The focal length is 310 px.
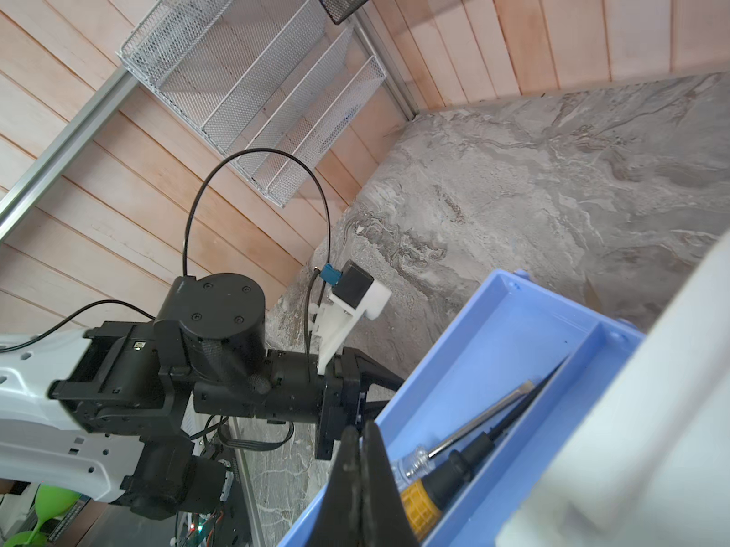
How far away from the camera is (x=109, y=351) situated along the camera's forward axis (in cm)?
23.9

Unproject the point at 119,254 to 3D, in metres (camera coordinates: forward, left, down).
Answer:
(0.576, 0.475, -0.035)

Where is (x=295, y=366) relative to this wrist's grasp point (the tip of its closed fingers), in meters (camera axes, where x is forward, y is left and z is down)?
(0.168, 0.056, 0.026)

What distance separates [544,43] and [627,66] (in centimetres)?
11.5

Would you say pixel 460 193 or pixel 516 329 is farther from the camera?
pixel 460 193

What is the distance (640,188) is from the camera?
1.050ft

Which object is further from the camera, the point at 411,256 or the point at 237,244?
the point at 237,244

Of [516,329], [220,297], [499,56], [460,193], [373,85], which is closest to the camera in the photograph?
[220,297]

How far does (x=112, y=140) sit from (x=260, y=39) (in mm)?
316

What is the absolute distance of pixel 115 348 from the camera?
241 mm

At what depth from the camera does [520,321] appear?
0.867ft

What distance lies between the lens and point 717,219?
0.27 m

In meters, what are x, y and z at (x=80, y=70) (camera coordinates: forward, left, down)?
(0.471, 0.458, -0.307)

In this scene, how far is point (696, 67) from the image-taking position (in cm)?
35.0

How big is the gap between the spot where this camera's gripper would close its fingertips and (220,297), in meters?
0.16

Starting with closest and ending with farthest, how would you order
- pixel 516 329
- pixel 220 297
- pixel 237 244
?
pixel 220 297 → pixel 516 329 → pixel 237 244

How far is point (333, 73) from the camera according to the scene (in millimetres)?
581

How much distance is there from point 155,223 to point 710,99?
81.9cm

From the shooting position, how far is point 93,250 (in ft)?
1.82

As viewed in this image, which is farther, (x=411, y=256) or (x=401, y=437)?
(x=411, y=256)

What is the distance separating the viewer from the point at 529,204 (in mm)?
396

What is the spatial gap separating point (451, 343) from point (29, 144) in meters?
0.69

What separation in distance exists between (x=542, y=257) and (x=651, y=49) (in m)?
0.29

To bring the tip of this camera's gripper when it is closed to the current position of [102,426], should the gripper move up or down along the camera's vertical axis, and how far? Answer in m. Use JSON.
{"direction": "down", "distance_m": 0.061}

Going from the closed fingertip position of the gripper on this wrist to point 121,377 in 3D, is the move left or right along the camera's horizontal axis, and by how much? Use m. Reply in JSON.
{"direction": "left", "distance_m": 0.180}

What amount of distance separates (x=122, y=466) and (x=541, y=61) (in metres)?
0.78

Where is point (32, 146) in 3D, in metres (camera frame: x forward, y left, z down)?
(0.469, 0.534, -0.193)
